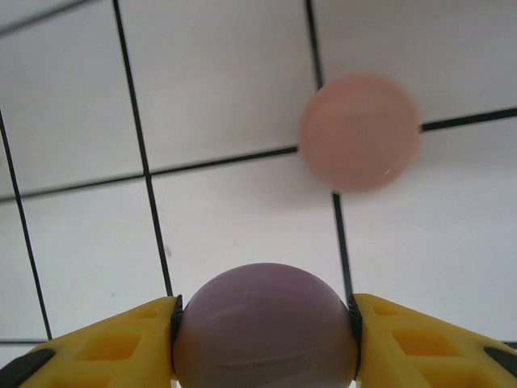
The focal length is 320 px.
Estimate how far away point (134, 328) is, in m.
0.072
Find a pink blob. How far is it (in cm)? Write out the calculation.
Position in the image: (264, 325)
Edge pixels: (181, 325), (349, 325)
Size in pixels = 349 - 181 = 168 px
Real size ≈ 4.3 cm
Depth = focal length · real size / size in pixels = 320 · 4.3 / 168 = 8.2 cm
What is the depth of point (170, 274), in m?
0.182
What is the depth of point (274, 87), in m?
0.153
